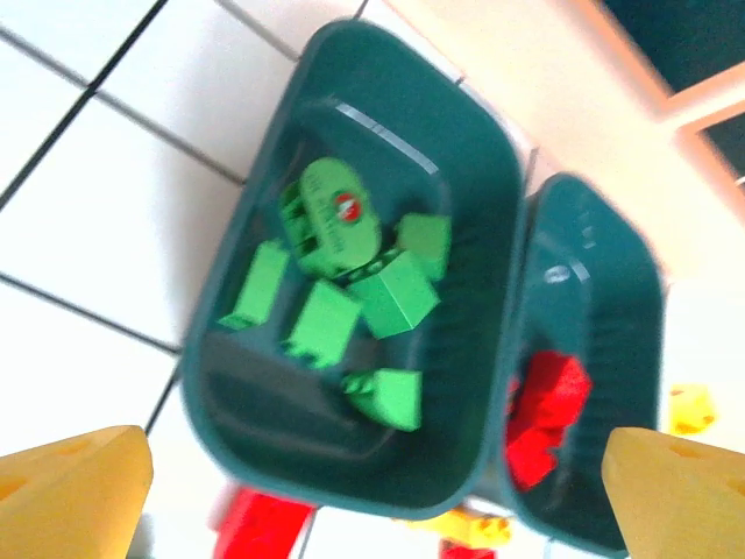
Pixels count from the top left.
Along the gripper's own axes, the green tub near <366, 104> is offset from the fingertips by 0.01 m to the left, 0.04 m up and 0.25 m forward.
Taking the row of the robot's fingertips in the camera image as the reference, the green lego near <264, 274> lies above it.
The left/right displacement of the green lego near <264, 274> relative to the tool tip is 0.05 m to the left.
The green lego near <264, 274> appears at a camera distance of 0.22 m.
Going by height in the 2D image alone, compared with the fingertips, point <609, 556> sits lower.
